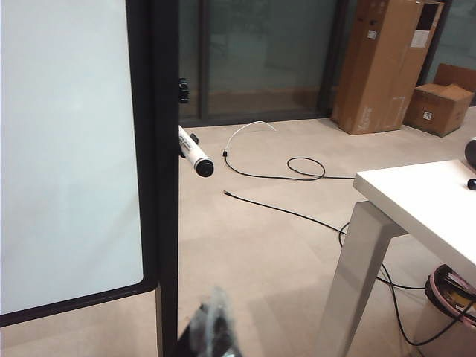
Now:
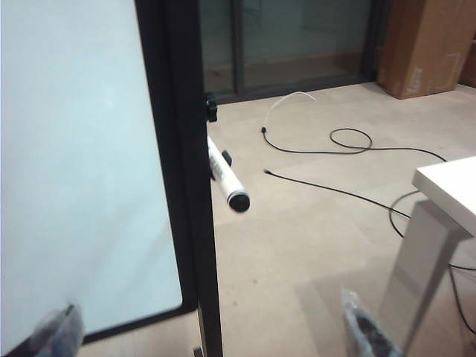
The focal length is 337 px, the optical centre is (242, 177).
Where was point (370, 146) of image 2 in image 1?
[324, 174]
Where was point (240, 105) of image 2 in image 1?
[203, 129]
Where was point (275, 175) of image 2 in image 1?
[234, 196]
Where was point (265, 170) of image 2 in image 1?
[224, 191]
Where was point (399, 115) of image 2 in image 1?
[350, 149]
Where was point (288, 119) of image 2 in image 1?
[248, 145]
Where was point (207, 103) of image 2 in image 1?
[181, 85]
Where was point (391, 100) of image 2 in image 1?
[344, 135]
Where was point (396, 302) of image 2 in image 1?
[339, 298]
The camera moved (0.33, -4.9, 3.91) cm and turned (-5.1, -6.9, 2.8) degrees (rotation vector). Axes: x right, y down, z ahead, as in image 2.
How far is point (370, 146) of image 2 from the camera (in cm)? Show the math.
Same point in image 1: (324, 174)
Lens distortion: small
Without the rotation = (324, 174) rotated by (5.1, 6.9, -2.8) degrees = (368, 138)
Shift in y = 138 - 146 = -8 px, too small to triangulate
Depth by eye ~ 193.5 cm
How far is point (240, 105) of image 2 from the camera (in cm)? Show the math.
Same point in image 1: (203, 129)
Lens distortion: small
Without the rotation = (203, 129) rotated by (5.1, 6.9, -2.8) degrees = (240, 99)
Shift in y = 99 - 105 = -6 px, too small to triangulate
Depth by eye ~ 243.8 cm
